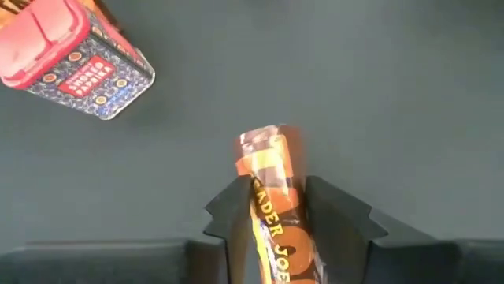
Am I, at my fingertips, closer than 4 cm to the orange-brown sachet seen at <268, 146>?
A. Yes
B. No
A.
